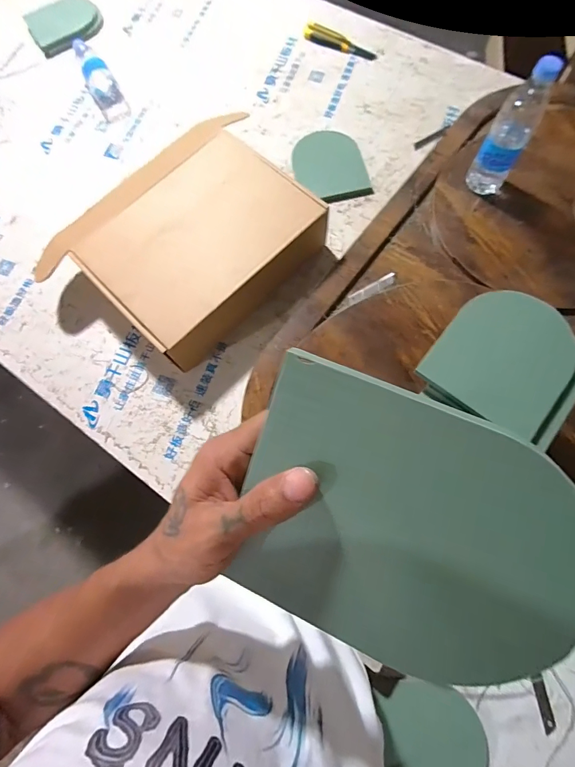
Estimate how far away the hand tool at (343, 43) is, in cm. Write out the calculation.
Edge pixels: (304, 28), (375, 59)
Physical span across the line of sight ≈ 18.7 cm
Span in the image = √((375 - 304)² + (59 - 28)²) = 77 px
Focal length ≈ 380 px
Distance from the camera = focal length · physical span / span in the image = 380 · 18.7 / 77 = 92.3 cm
